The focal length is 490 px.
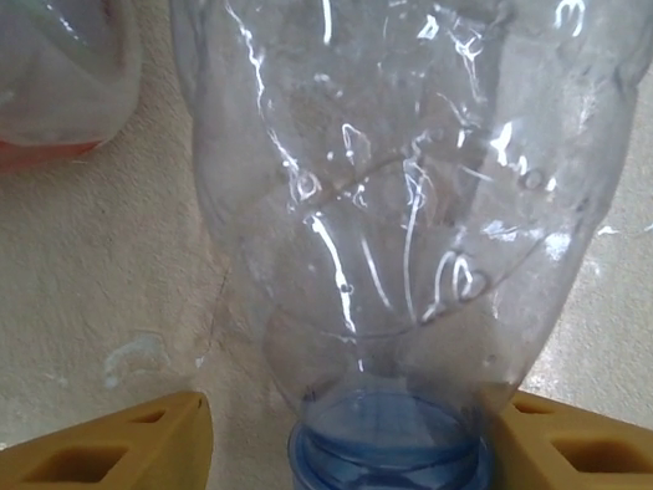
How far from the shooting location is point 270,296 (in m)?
0.094

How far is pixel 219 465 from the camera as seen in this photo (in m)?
0.103

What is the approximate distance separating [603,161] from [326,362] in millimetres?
66

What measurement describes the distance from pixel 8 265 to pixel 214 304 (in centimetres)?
4.2

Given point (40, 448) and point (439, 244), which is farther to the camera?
point (439, 244)

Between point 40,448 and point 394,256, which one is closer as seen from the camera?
point 40,448

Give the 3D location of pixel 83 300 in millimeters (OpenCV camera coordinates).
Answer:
(-49, 11, 97)

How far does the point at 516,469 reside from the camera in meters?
0.066

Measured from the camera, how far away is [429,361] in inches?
3.37

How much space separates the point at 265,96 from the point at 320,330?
45 mm

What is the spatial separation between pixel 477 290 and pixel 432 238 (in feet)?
0.044

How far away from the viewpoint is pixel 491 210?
0.090 metres

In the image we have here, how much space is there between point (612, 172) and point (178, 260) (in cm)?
8.8

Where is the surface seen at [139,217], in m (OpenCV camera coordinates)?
(-0.036, -0.005, 0.095)

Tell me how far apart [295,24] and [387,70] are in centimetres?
1.9

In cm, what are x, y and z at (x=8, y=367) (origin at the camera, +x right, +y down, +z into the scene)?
(-6.5, 2.5, 9.9)

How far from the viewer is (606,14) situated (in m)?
0.090

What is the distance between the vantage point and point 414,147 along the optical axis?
0.291 feet

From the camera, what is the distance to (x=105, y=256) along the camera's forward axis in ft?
0.315

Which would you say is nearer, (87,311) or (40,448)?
(40,448)

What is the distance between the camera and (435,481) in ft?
0.232
